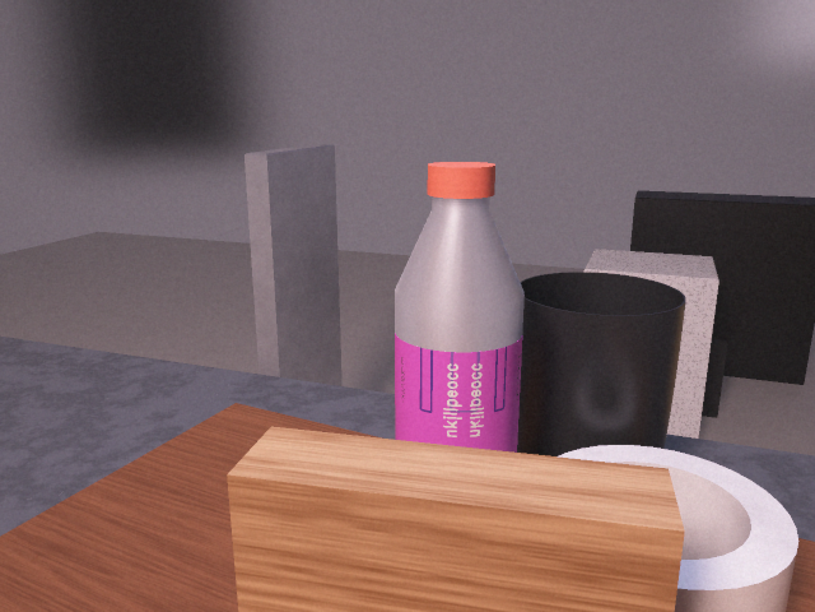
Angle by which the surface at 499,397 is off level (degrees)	90 deg
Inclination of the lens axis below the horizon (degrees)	17 deg
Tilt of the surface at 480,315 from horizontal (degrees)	89 deg
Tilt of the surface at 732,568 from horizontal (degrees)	0 deg
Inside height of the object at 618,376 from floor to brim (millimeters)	109 mm
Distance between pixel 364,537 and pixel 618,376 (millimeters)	186 mm
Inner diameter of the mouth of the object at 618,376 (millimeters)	90 mm
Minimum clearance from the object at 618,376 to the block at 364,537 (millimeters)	127 mm
